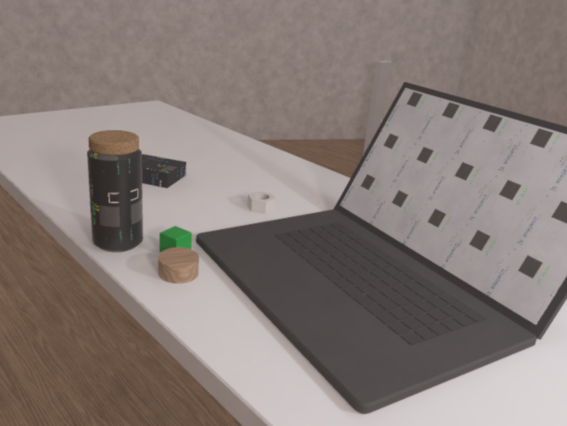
- distance from the laptop @ x=434, y=246 to point x=395, y=253 (inches): 2
- point x=369, y=218 rearward offset from the jar @ x=116, y=190 (inches): 6
- camera range to point x=220, y=252 (inches): 27
- estimated depth of the box @ x=162, y=171 (inches): 35
- the nut @ x=261, y=202 camera distance (inches): 33
- sensor-to-point x=552, y=165 distance (inches): 25
